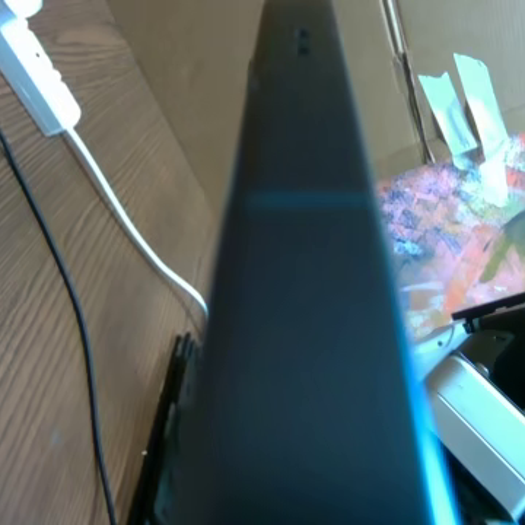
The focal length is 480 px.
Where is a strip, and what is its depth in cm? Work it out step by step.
Pixel: (438, 86)
Opposite edges: (434, 77), (465, 153)
Size in the image = √((465 - 434)² + (153 - 77)²) = 82 px
Physical size ≈ 16.5 cm
Distance from the camera = focal length · physical size / size in the image = 480 · 16.5 / 82 = 96.6 cm
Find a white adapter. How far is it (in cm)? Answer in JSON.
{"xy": [24, 50], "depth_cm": 44.5}
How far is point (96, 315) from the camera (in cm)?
47.0
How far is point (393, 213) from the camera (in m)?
1.015
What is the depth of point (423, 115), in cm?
91.0
